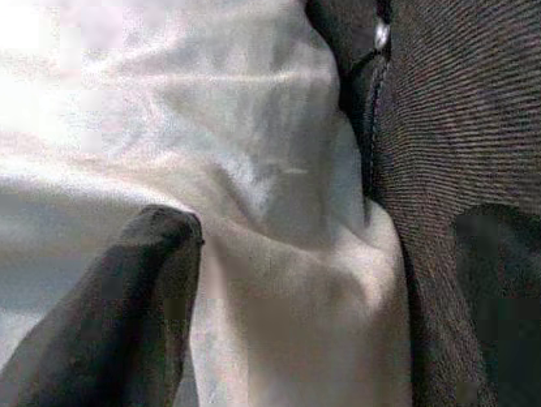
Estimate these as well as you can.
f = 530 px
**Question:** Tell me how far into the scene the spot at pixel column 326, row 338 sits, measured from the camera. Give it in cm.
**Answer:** 14.0 centimetres

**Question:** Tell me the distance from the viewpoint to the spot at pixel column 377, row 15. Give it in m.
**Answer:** 0.200 metres

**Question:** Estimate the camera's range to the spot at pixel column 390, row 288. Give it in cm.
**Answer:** 17.0 centimetres

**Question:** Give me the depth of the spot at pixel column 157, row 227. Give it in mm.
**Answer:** 90 millimetres

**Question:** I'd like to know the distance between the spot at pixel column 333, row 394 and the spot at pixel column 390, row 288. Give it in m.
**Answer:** 0.046 metres

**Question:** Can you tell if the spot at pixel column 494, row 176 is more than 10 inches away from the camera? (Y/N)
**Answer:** N

